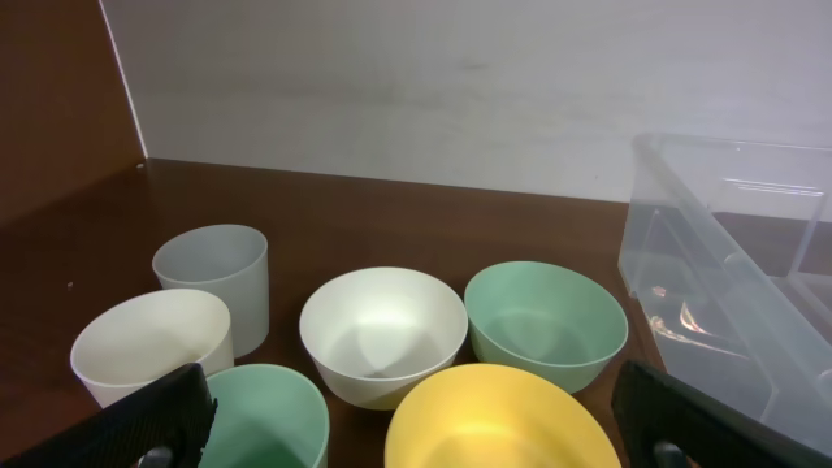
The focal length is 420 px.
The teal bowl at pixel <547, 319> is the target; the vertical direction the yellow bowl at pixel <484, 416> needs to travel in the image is up.
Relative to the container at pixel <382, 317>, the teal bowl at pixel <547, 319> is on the right in the image.
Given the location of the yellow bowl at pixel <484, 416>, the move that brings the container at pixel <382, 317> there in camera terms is 7 centimetres right, 5 centimetres down and 9 centimetres back.
